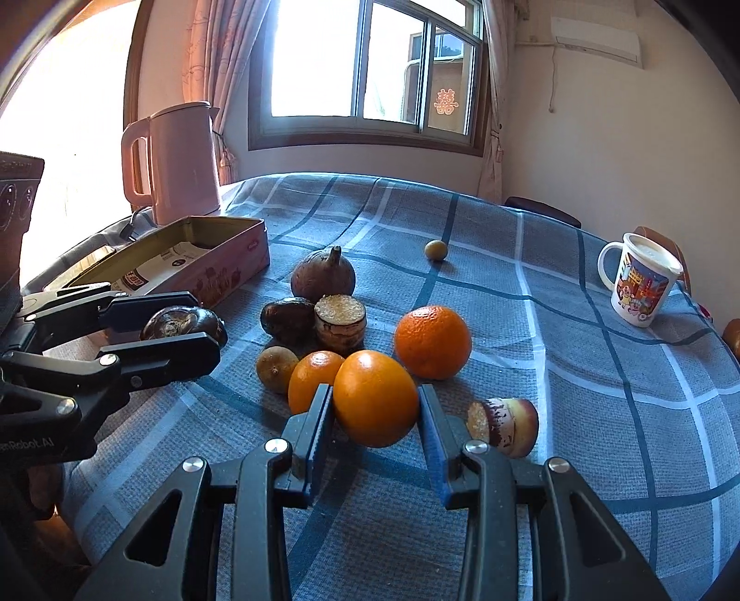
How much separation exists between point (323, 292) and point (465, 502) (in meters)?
0.17

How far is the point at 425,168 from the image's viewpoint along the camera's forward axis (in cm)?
169.1

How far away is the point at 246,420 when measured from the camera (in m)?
0.14

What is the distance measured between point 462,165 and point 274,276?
213.5 cm

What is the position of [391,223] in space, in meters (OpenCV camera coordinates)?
(0.026, -0.135, 0.390)

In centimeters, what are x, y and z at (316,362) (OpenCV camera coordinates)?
(-2.9, 2.2, 13.9)

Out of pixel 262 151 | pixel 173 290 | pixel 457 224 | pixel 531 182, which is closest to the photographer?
pixel 173 290

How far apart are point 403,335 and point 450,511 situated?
0.10 metres

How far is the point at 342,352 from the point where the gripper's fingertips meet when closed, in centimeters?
6.2

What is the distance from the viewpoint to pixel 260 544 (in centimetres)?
4.3

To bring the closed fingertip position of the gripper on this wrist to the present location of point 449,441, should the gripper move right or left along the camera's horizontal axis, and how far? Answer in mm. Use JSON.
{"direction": "right", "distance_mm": 23}

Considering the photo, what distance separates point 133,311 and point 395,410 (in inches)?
5.51

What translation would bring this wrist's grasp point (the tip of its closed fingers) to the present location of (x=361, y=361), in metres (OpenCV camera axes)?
(-0.006, -0.019, -0.016)

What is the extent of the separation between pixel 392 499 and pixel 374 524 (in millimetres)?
16

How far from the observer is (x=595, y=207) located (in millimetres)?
1617

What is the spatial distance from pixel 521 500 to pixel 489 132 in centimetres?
255.2

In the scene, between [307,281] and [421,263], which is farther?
[421,263]

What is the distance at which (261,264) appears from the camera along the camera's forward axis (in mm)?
280

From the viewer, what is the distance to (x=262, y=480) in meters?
0.06

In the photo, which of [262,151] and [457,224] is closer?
[457,224]

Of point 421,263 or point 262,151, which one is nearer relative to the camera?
point 421,263

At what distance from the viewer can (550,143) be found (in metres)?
1.68

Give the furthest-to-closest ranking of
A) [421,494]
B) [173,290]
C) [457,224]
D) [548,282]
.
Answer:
[457,224] → [548,282] → [173,290] → [421,494]

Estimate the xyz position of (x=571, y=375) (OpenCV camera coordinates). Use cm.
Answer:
(15.4, 4.4, 17.9)

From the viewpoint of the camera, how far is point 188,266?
18.7 cm

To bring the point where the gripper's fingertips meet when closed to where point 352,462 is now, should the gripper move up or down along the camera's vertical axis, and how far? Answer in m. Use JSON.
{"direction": "down", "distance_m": 0.035}

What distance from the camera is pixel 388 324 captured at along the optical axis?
8.62 inches
